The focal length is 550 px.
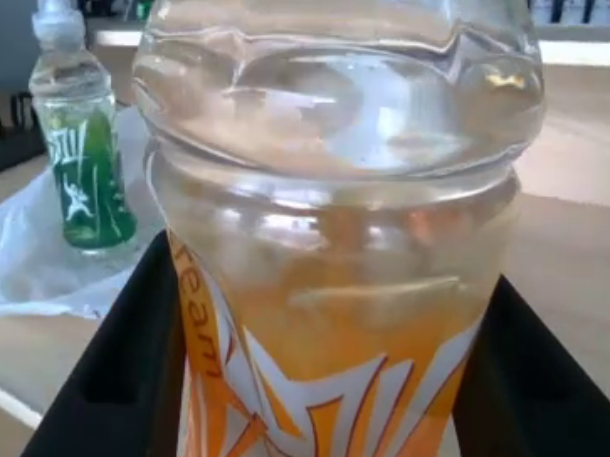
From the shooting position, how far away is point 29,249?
0.536 m

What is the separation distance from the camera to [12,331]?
17.29 inches

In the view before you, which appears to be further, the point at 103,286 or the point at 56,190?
the point at 56,190

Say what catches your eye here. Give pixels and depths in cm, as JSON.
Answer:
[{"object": "bag", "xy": [29, 257], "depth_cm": 52.7}]

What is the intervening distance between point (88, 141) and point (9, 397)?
25.3cm

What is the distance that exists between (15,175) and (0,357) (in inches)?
19.98

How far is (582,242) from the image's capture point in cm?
55.4

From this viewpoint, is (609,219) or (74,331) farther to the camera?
(609,219)

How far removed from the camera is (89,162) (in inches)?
20.69

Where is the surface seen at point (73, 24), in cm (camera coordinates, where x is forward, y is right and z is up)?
(49.4, -21.0, 18.4)

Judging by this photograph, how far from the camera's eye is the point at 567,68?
0.610m

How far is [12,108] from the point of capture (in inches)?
38.71

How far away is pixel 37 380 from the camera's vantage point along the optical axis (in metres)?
0.385

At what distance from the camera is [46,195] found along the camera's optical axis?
56.7 centimetres

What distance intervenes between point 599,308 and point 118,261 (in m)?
0.428

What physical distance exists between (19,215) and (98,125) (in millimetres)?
124

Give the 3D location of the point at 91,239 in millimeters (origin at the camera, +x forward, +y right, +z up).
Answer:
(544, -216, -11)
